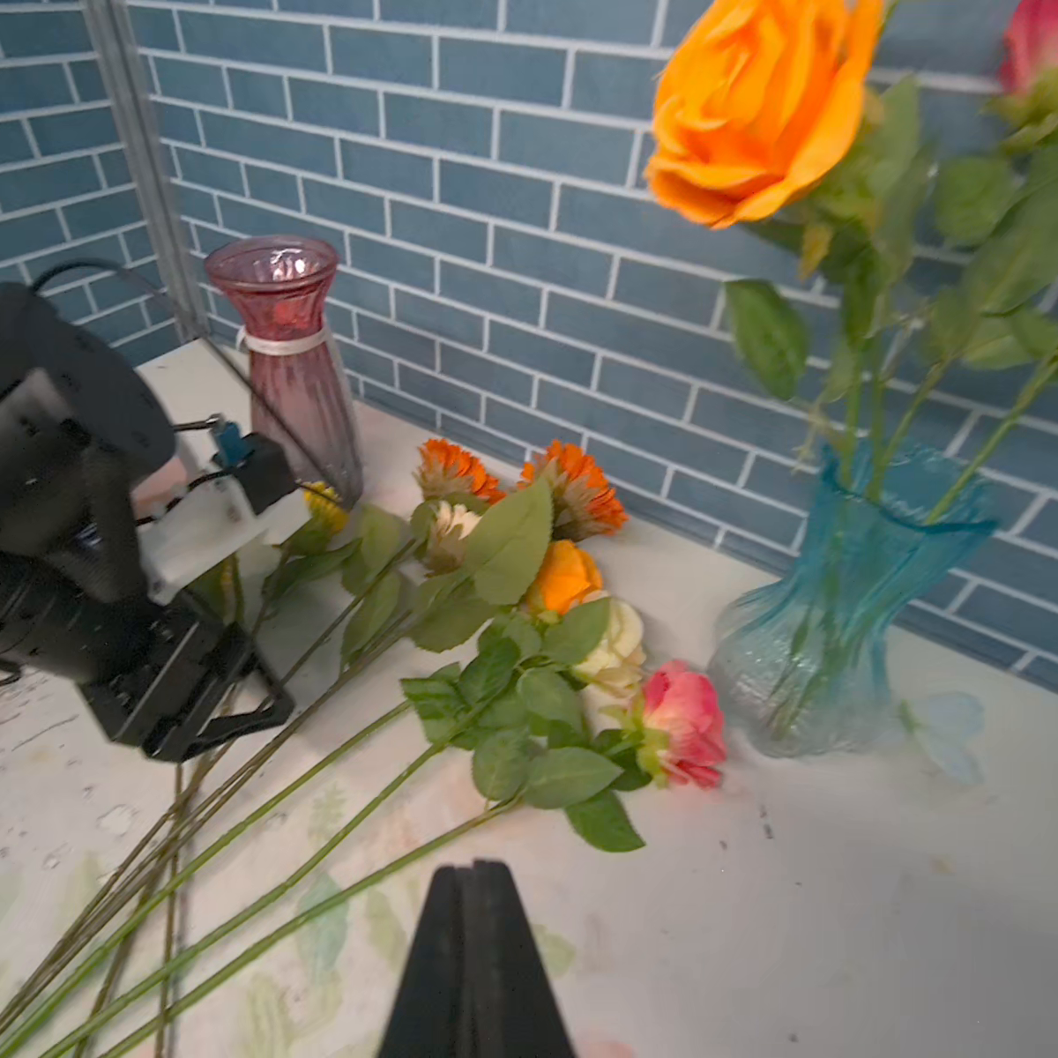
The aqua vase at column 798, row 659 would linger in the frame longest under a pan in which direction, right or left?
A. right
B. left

A.

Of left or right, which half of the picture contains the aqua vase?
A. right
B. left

A.

